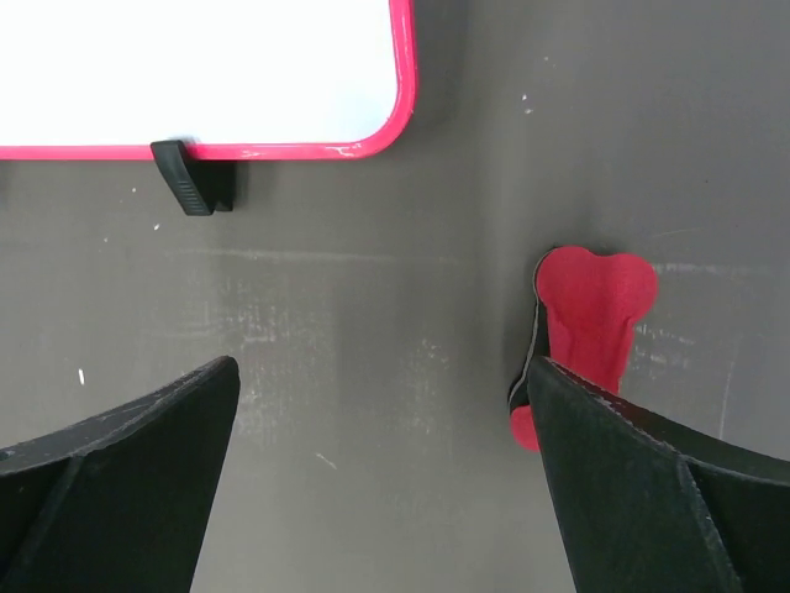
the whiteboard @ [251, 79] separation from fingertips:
10.8 cm
